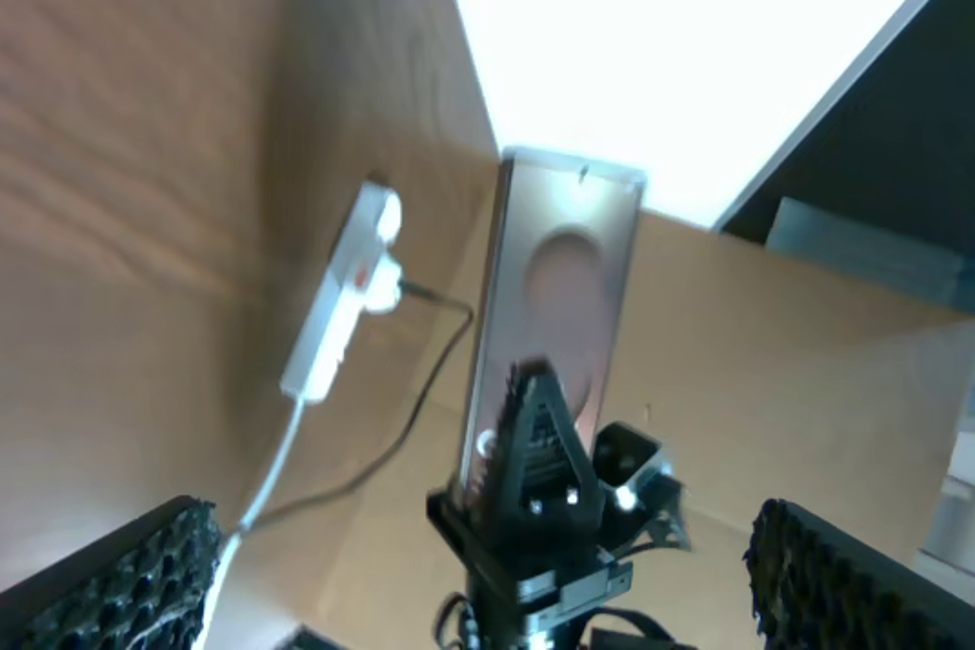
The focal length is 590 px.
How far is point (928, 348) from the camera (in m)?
0.832
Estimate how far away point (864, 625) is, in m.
0.070
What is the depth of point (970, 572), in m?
2.326
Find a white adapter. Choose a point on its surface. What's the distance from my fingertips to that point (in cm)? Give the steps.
Where the fingertips would meet: pixel (485, 532), depth ≈ 9.5 cm
White adapter: pixel (364, 274), depth ≈ 53.0 cm
Ahead = object depth − fingertip depth = 53.0 − 9.5 = 43.5 cm
Right of the fingertips ≈ -11.2 cm
Down from the fingertips ≈ -7.8 cm
Distance = √(ahead² + right² + down²) = √(43.5² + (-11.2)² + (-7.8)²) = 45.6 cm
